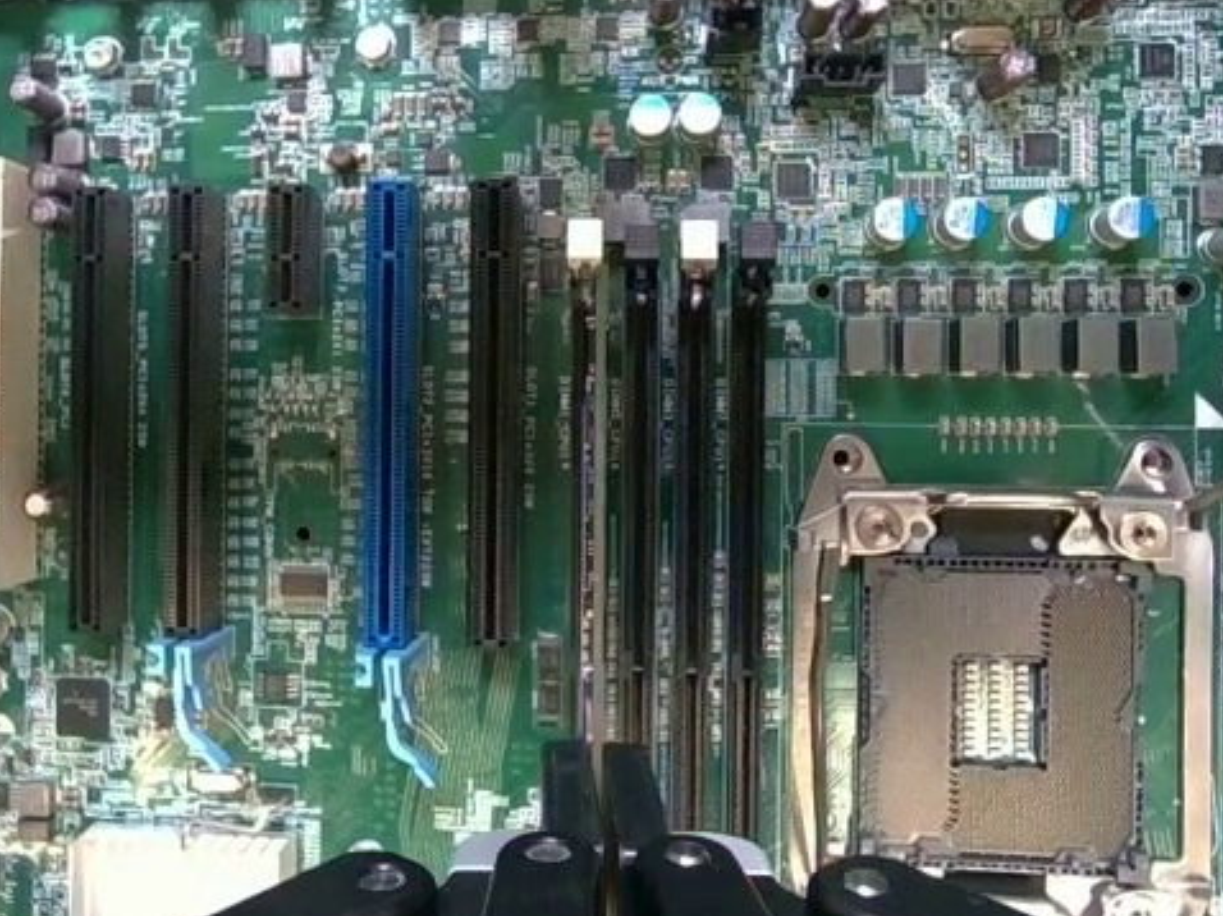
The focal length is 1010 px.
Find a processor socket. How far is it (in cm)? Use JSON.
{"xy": [991, 692], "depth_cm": 18.9}
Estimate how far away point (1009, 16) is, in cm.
19.2
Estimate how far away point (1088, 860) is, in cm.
18.6
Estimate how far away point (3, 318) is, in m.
0.200
